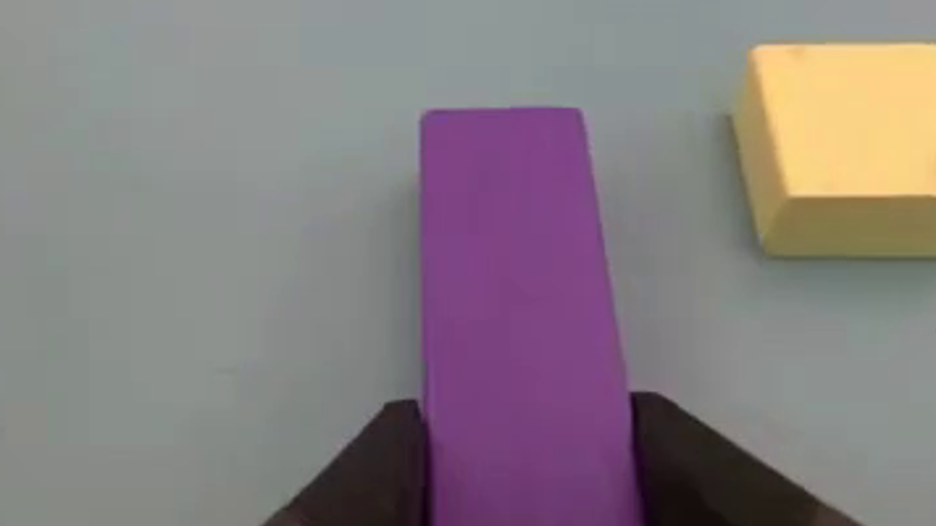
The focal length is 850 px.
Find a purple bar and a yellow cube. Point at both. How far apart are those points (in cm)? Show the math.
Purple bar: at (532, 377), depth ≈ 9.9 cm
Yellow cube: at (871, 148), depth ≈ 11.6 cm
Offset in the image plane ≈ 5.7 cm
Depth offset = 11.6 - 9.9 = 1.7 cm
Total distance = sqrt(offset in the image plane^2 + depth offset^2) = sqrt(5.7^2 + 1.7^2) = 5.9 cm
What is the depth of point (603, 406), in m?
0.097
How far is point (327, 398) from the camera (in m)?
0.112
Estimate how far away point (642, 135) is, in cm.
13.3
